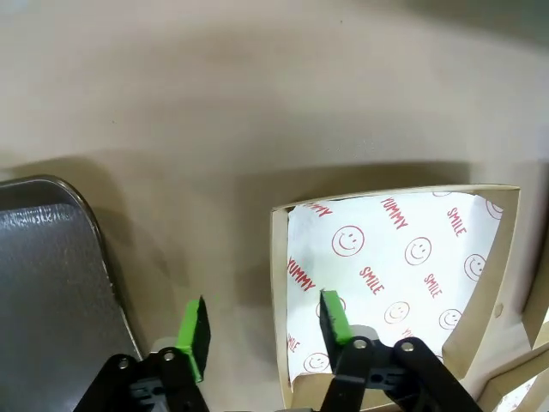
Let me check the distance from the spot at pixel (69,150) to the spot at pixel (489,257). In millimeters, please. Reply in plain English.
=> The direct distance between the spot at pixel (69,150) and the spot at pixel (489,257) works out to 252 mm.
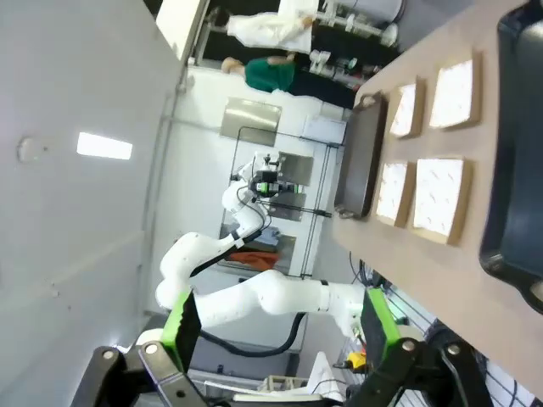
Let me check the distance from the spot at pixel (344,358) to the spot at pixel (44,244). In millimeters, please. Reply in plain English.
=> The direct distance between the spot at pixel (344,358) and the spot at pixel (44,244) works out to 2066 mm.
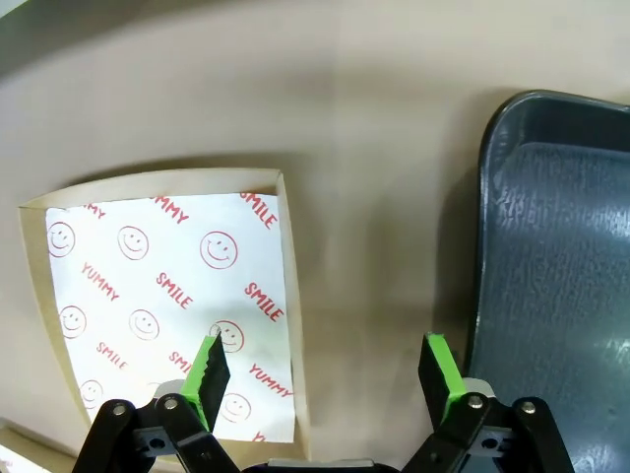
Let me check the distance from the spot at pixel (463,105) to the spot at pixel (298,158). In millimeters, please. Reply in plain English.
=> The direct distance between the spot at pixel (463,105) and the spot at pixel (298,158) works out to 72 mm.
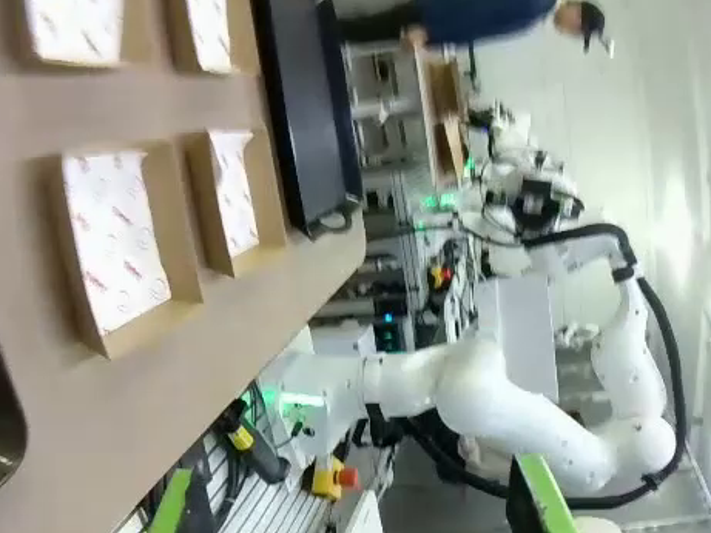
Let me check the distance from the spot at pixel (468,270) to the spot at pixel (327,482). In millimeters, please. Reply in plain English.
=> The direct distance between the spot at pixel (468,270) and the spot at pixel (327,482) works out to 2100 mm.
